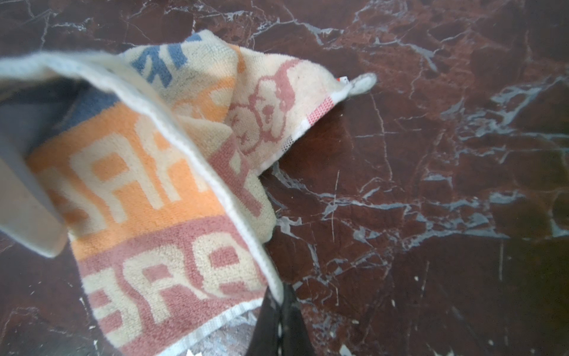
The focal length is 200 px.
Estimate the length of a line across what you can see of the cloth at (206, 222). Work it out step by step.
Physical span ≈ 16.1 cm
Endpoints: (182, 42), (220, 326)
Apparent span = √((220 - 182)² + (326 - 42)²) = 287 px
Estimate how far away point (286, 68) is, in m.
0.137
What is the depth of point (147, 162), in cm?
9.8
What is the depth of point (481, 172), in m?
0.125
